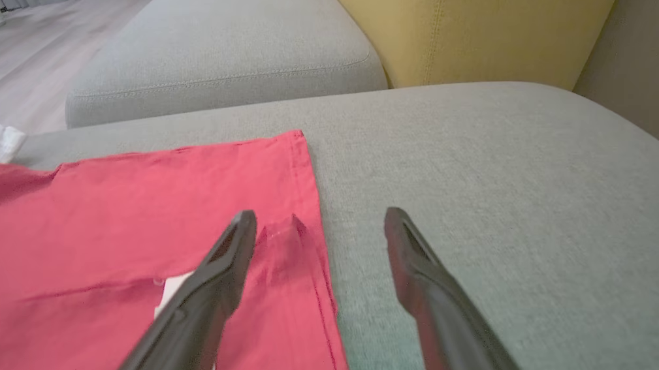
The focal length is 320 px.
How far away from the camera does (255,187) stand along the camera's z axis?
228 millimetres

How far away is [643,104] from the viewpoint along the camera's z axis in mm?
480

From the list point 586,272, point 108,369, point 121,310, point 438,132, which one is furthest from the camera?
point 438,132

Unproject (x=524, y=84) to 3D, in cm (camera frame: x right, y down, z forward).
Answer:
(23.7, -12.2, 40.1)

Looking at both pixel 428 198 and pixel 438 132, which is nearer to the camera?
pixel 428 198

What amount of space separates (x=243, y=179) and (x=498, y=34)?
0.446 meters

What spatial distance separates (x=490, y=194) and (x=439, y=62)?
0.346m

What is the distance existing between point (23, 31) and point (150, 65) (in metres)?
2.702

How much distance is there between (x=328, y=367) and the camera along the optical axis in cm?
13.8

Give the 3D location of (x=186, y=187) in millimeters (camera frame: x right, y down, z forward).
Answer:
(-105, 2, 231)

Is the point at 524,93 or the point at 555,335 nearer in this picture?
the point at 555,335

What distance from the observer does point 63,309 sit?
159mm

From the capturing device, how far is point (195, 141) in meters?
0.287

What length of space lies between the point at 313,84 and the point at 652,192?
1.402ft

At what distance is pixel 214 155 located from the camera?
0.846ft

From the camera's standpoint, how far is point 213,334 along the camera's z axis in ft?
0.232

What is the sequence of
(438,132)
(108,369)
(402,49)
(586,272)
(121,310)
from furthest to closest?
(402,49) > (438,132) > (586,272) > (121,310) > (108,369)

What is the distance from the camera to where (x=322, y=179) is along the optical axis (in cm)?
23.6

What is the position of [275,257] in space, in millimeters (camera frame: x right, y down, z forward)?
(-30, 40, 175)

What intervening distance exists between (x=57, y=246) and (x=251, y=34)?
494 mm

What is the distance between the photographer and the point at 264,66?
519mm

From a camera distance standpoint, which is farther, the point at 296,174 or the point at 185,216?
the point at 296,174

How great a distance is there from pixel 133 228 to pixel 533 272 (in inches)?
9.45
